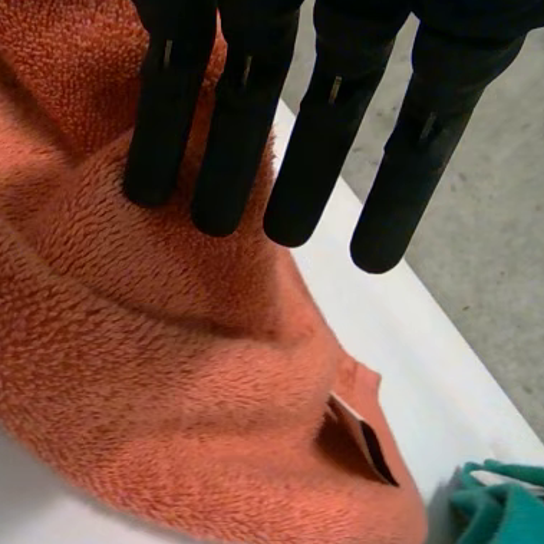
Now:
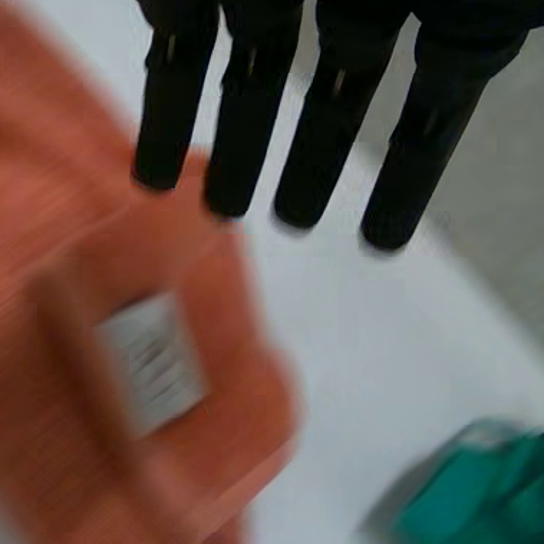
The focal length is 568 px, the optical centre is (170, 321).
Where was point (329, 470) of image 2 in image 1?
hidden
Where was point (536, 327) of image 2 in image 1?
[500, 369]
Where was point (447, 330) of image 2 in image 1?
[419, 355]
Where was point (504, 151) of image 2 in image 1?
[478, 164]
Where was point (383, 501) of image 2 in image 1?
out of view
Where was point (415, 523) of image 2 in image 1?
out of view
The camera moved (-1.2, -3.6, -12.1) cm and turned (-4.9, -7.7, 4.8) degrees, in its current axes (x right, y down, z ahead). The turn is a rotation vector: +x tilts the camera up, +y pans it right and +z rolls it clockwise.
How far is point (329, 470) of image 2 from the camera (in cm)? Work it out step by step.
Match in image 1: hidden, so can't triangulate
Depth by eye ≈ 31.2 cm
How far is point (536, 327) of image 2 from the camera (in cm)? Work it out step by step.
Match in image 1: (500, 369)
Lens distortion: small
Without the rotation = (500, 369) rotated by (4.9, 7.7, -4.8) degrees = (612, 289)
Disparity in x = 612 - 536 = 76 px
Pixels from centre = 612 - 170 = 442 px
Depth = (focal length * move right - pixels from centre * move ahead) / disparity = (568 * (-1.2) - 442 * (-12.1)) / 76 = (-681.6 - (-5348.2)) / 76 = 4666.6 / 76 = 61.4 cm
